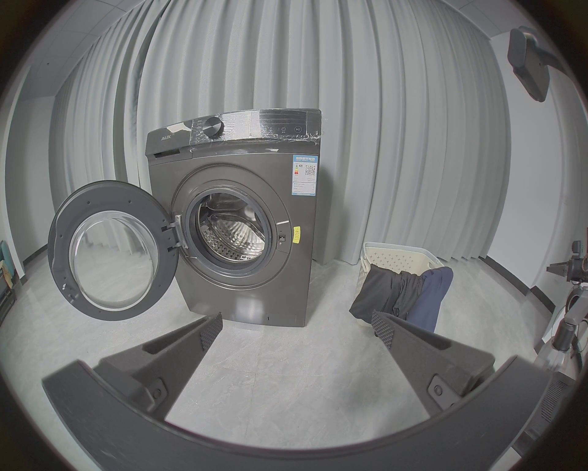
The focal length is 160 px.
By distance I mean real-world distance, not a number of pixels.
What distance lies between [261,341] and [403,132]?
4.694 ft

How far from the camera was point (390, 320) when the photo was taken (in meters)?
0.078

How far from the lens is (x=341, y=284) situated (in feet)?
3.238

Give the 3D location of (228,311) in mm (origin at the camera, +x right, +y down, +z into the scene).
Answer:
(-296, 348, 650)

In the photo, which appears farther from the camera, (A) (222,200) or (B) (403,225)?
(B) (403,225)

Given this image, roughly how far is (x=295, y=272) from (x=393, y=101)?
3.816 feet

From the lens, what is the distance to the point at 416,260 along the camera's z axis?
2.361ft

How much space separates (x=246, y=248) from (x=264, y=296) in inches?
12.09

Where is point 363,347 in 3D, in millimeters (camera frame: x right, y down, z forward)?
(306, 496, 578)

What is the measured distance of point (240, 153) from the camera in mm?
399

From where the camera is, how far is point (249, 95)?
776mm

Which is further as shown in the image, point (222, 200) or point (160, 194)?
point (222, 200)

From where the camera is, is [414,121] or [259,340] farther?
[414,121]

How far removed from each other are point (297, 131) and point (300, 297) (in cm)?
55.5

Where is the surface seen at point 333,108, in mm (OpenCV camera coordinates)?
(232, -743, 773)

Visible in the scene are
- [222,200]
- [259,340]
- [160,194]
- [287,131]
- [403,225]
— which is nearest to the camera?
[287,131]

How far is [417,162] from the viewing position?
86.3 cm

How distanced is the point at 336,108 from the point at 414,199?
0.804m

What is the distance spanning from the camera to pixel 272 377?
464 mm

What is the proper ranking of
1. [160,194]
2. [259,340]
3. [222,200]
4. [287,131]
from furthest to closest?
[222,200], [259,340], [160,194], [287,131]

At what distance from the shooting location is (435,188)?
36.06 inches

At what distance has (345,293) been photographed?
90.5 centimetres

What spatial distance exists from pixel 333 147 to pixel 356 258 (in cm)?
79.1
